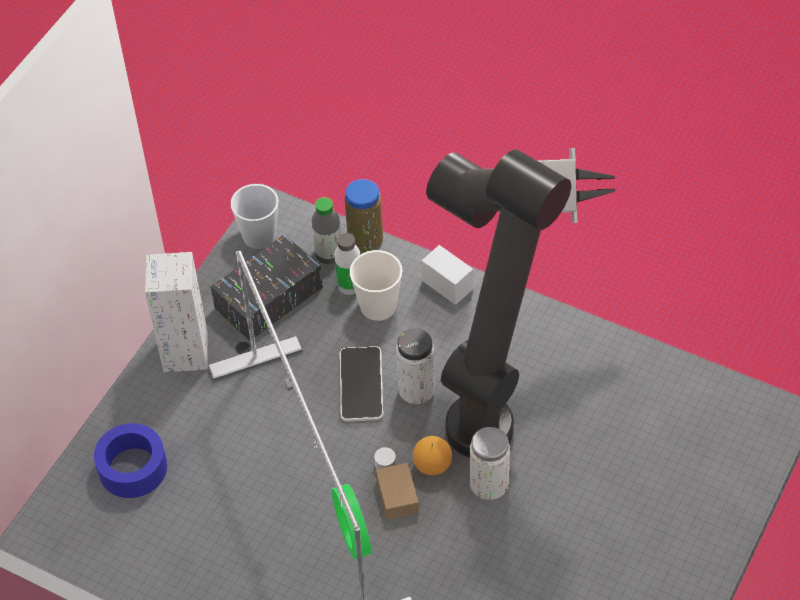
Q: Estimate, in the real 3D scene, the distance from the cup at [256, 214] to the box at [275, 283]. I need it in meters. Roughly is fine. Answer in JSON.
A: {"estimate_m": 0.2}
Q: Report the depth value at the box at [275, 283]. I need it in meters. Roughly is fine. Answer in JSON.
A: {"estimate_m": 3.2}
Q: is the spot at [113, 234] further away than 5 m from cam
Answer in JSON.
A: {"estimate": false}
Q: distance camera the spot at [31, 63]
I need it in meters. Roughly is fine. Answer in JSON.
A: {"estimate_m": 3.1}
